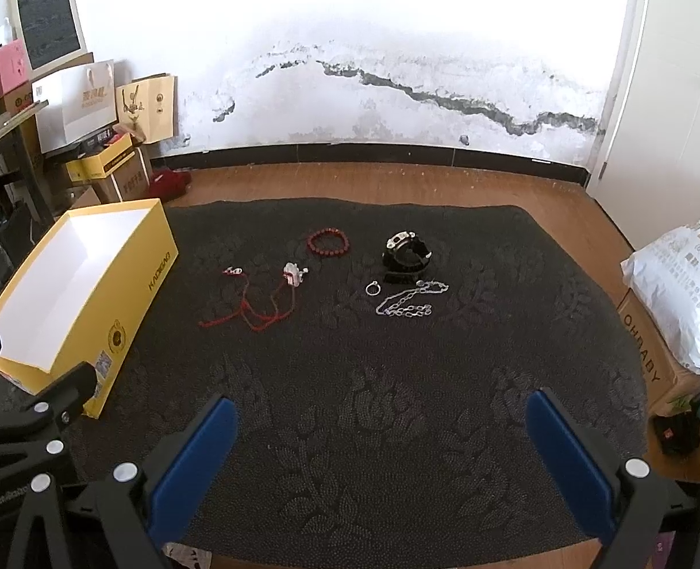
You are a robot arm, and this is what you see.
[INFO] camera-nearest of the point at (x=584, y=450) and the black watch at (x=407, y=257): the point at (x=584, y=450)
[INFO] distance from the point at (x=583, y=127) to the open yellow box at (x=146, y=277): 200.1 cm
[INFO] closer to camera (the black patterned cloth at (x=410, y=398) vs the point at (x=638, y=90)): the black patterned cloth at (x=410, y=398)
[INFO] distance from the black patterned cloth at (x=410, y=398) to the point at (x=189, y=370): 26.1 cm
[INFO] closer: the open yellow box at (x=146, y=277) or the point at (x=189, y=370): the point at (x=189, y=370)
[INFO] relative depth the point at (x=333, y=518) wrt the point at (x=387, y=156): -143.2 cm
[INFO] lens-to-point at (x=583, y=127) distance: 144.6 cm
